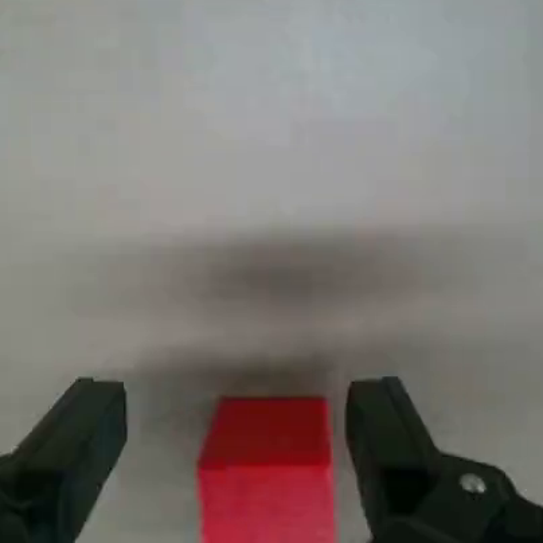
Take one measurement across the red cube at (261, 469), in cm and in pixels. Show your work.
Real span ≈ 4.6 cm
Endpoints: (198, 469), (332, 469)
Span in the image = 332 - 198 = 134 px
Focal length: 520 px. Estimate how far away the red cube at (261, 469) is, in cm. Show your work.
Depth = focal length * real span / span in the image = 520 * 4.6 / 134 = 17.9 cm
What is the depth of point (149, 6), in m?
0.214
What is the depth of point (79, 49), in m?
0.218
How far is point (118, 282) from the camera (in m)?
0.228
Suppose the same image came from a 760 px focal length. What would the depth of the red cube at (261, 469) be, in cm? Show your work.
Depth = focal length * real span / span in the image = 760 * 4.6 / 134 = 26.1 cm
